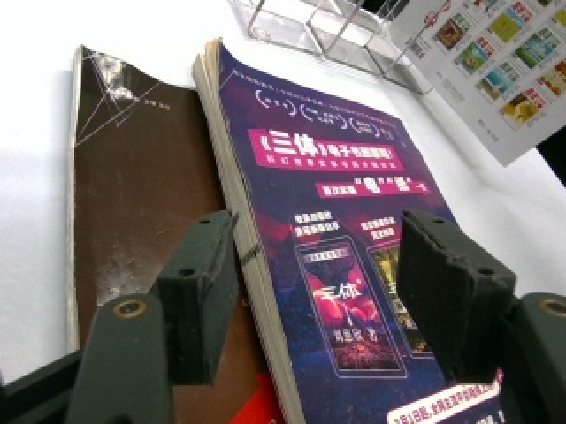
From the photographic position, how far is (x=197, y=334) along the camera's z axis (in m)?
0.072

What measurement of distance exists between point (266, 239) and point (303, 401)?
6.4cm

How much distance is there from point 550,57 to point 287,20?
0.239 metres

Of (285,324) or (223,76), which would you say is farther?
(223,76)

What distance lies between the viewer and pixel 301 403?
0.131 meters

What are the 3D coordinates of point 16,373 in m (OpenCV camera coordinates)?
(-0.081, 0.049, 0.116)

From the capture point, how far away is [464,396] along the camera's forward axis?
0.176 m

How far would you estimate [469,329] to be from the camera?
0.073 metres

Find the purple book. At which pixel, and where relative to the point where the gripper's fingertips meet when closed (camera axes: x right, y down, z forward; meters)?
(328,177), offset (0.015, -0.027, 0.106)

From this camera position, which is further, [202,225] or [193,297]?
[202,225]

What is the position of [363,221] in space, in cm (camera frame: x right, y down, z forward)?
(4.5, 0.5, 21.3)

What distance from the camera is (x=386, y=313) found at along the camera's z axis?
181mm

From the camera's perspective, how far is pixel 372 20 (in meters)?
0.467

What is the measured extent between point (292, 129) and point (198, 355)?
0.174 m

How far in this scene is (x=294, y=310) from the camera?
0.500 ft

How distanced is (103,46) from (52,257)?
13.2 cm

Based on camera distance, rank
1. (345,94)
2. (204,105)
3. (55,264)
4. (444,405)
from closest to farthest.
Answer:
1. (55,264)
2. (444,405)
3. (204,105)
4. (345,94)

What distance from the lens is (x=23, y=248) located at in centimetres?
13.6
